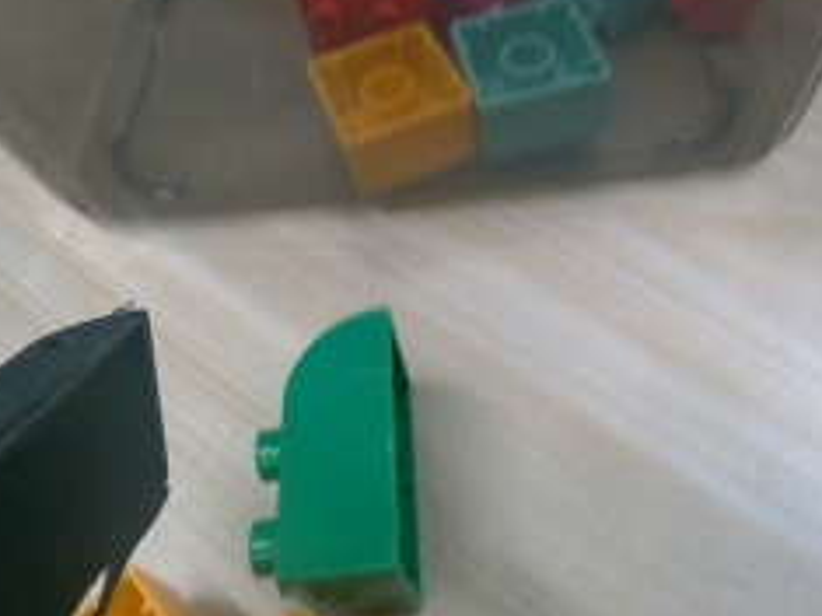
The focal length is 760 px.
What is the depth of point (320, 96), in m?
0.159
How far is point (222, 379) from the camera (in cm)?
17.1
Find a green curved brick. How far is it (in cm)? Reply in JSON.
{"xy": [348, 470], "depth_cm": 12.4}
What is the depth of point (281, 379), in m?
0.170
